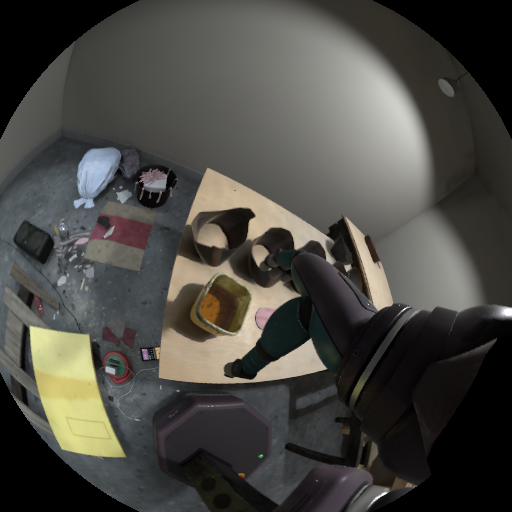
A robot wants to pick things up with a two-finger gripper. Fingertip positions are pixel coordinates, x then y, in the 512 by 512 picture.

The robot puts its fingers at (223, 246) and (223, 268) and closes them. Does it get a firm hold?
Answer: Yes

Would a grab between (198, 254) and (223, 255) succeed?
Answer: No

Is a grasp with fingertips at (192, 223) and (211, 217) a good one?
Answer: No

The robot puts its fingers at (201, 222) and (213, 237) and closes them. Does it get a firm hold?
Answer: No

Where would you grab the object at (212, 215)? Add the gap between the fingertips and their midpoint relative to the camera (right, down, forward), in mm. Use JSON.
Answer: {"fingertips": [[200, 211], [204, 230]], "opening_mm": 54, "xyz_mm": [-122, -81, 368]}

